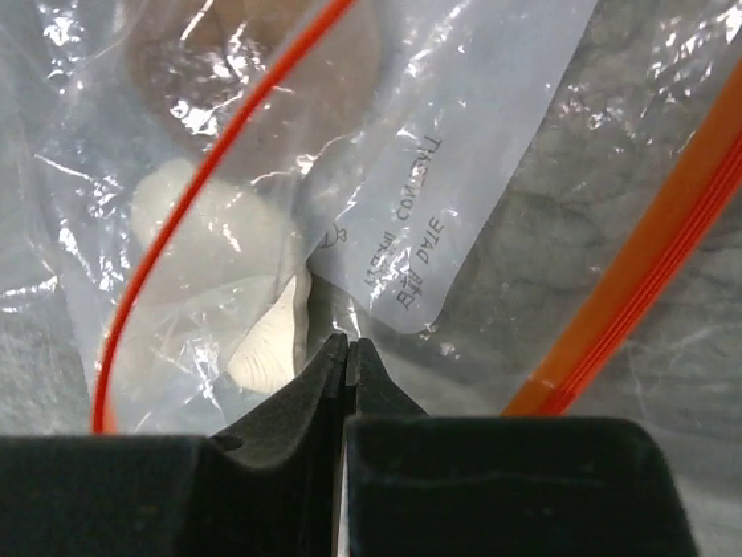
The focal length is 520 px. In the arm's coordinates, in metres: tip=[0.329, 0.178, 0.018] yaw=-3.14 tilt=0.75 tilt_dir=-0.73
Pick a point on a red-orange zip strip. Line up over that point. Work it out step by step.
Red-orange zip strip: pixel (741, 123)
Where the gripper would land: (374, 331)
Error right in the picture ≈ 0.076 m
Error up in the picture ≈ 0.065 m
Picture right, in the arm's axes = (cos(yaw), sin(yaw)) = (cos(-3.14), sin(-3.14)) = (-1.000, -0.002)
Picture up, in the arm's axes = (-sin(yaw), cos(yaw)) = (0.002, -1.000)
Move = error right · picture right + error up · picture up = 0.076 · (-1.000, -0.002) + 0.065 · (0.002, -1.000) = (-0.076, -0.065) m
Goal = tip + move = (0.329, 0.178) + (-0.076, -0.065) = (0.253, 0.113) m
Length of the move = √((-0.076)² + (-0.065)²) = 0.100 m
Lined up before moving (within 0.02 m)? 0.100 ≥ 0.02, so no
